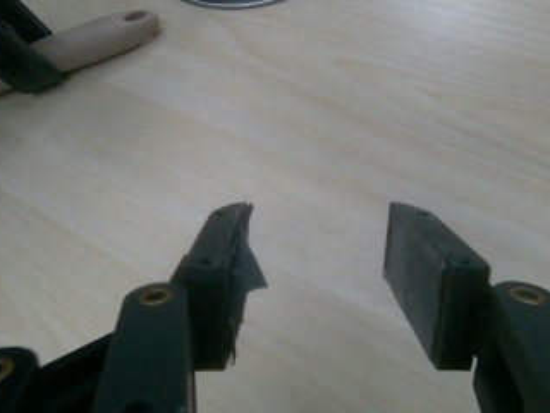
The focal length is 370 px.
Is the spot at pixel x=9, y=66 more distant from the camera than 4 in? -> yep
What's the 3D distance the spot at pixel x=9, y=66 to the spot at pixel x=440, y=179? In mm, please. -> Around 231 mm, point to point.
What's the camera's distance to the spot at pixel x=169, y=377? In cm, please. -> That's 5.0 cm.
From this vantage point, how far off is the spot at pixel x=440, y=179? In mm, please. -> 173 mm from the camera.
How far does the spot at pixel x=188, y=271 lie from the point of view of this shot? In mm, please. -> Roughly 71 mm.
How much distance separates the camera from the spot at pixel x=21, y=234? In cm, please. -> Close to 19.4 cm.
